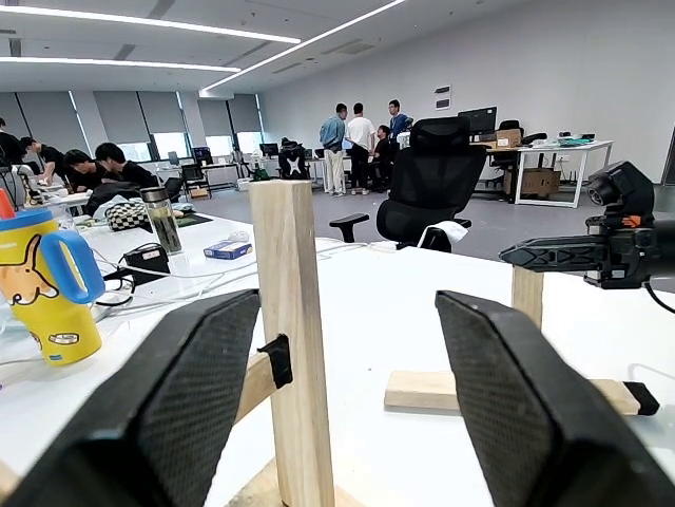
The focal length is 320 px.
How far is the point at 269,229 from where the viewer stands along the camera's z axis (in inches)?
7.34

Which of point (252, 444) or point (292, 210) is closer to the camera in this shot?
point (292, 210)

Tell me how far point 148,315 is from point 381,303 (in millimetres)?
416

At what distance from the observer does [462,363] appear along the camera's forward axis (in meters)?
0.08

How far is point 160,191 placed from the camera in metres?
0.86

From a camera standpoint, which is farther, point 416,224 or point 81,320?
point 416,224

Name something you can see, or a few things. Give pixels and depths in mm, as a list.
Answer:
- upright leg (288, 317): 189 mm

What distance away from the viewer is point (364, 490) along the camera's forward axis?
0.23 m

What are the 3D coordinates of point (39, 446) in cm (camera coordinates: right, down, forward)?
(-30.8, 17.2, 31.6)

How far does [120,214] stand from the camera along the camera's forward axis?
1271 millimetres

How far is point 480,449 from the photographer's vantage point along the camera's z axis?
74 millimetres

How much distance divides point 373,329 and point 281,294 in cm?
28.7

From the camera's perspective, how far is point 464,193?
1488 millimetres

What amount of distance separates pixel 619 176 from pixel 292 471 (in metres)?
0.33

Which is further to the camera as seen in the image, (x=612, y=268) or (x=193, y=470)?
(x=612, y=268)

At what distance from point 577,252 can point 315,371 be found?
24.0 cm

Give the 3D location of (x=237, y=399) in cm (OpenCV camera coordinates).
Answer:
(-2.8, 3.2, 8.3)

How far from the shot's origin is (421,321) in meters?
0.46
